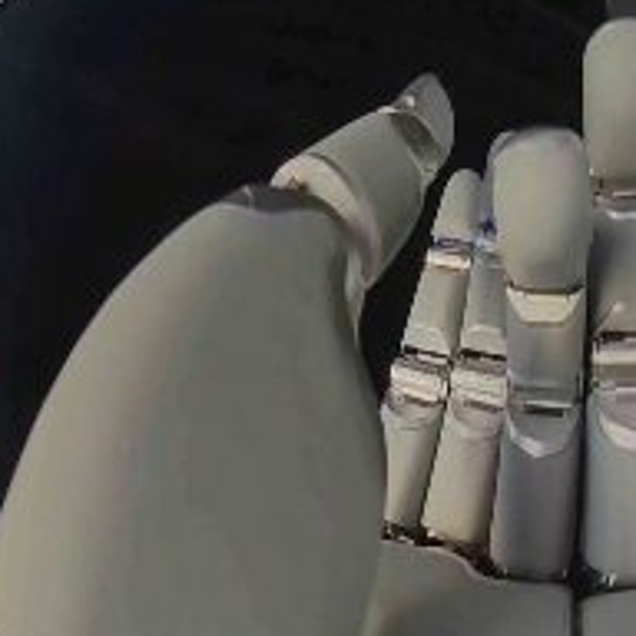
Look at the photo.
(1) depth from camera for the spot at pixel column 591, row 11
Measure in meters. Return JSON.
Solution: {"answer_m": 0.785}
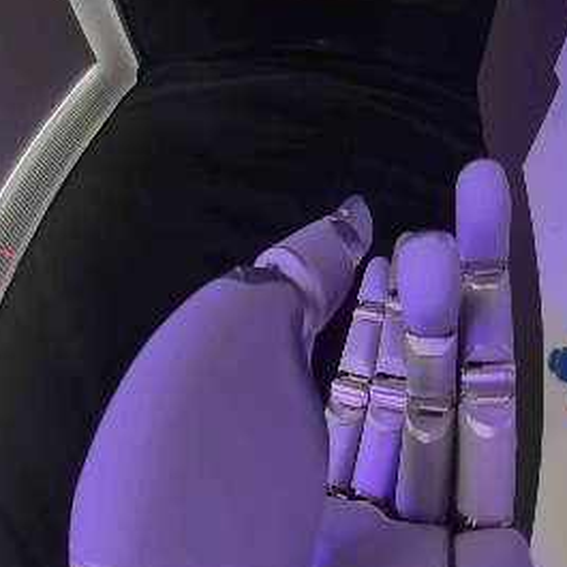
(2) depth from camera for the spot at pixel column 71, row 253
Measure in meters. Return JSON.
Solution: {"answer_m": 0.939}
